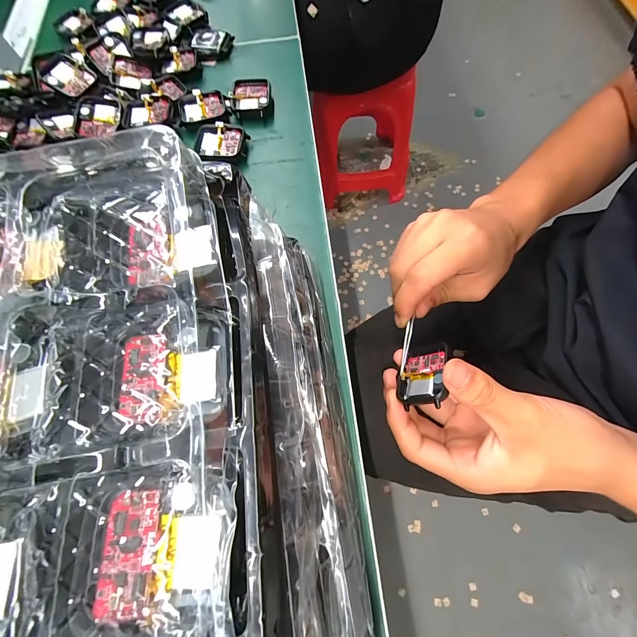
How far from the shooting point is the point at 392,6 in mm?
604

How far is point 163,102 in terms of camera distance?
269 millimetres

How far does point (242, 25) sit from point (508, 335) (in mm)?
529

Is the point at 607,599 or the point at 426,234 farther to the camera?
the point at 607,599

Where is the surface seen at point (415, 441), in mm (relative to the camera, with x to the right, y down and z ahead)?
(66, 84, 205)

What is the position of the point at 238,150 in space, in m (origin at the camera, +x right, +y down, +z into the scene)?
(-0.071, -0.149, 0.264)

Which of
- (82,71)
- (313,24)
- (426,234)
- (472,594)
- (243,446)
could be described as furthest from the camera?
(472,594)

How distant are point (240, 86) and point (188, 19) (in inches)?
5.20

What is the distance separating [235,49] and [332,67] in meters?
0.496

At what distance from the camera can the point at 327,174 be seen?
3.394 ft

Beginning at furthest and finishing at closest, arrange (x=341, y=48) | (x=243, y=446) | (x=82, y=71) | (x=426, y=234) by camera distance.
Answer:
(x=341, y=48) > (x=82, y=71) > (x=426, y=234) > (x=243, y=446)

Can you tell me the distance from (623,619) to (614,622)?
0.85 inches

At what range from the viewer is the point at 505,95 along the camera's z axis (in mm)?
1388

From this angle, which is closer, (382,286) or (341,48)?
(341,48)

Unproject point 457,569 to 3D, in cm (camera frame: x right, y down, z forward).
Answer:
(34.2, 61.9, 74.0)

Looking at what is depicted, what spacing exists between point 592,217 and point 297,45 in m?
0.377

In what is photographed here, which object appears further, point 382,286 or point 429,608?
point 382,286

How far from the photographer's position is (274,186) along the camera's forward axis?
10.16 inches

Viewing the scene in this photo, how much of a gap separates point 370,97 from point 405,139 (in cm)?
26.7

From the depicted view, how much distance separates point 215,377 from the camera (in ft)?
0.340

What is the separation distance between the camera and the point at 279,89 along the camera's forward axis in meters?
0.315

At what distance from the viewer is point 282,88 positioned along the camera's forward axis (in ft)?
1.043

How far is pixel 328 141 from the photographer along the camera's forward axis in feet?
3.050
